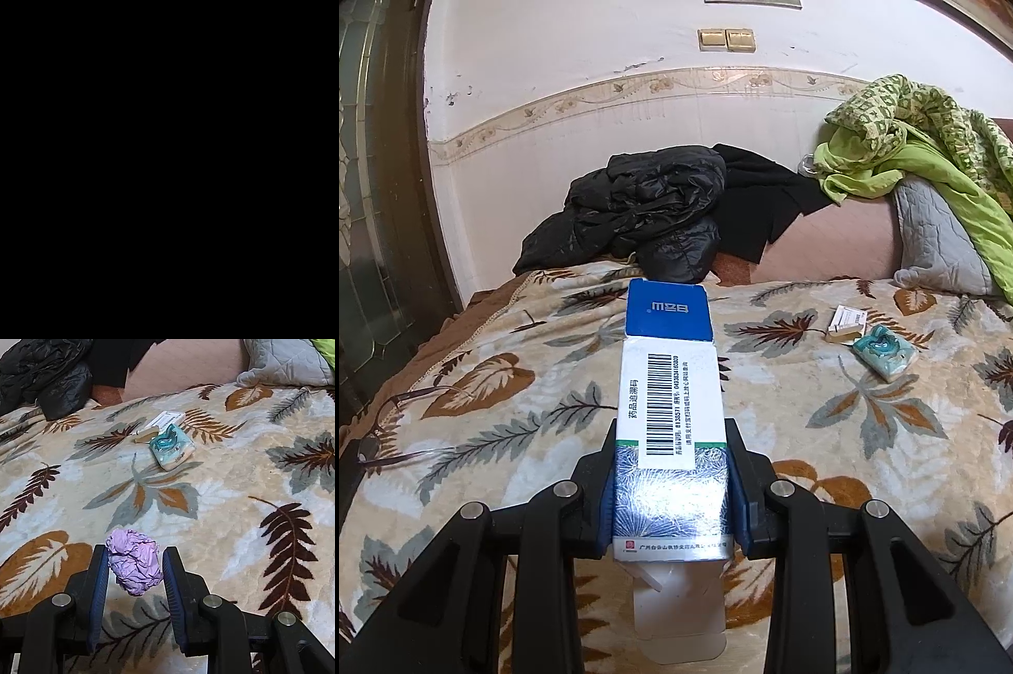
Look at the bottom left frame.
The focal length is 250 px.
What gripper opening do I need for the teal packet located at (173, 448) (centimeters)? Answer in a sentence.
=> The teal packet located at (173, 448) measures 5.8 cm across.
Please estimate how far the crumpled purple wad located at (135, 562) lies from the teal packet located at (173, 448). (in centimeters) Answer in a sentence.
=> The 3D distance between the crumpled purple wad located at (135, 562) and the teal packet located at (173, 448) comes to 26.0 cm.
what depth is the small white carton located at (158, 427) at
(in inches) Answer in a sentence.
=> Relative to the camera, the small white carton located at (158, 427) sits at a depth of 16.1 in.
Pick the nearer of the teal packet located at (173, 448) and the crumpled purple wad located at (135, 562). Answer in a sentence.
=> Between the teal packet located at (173, 448) and the crumpled purple wad located at (135, 562), the one closer to the camera is the crumpled purple wad.
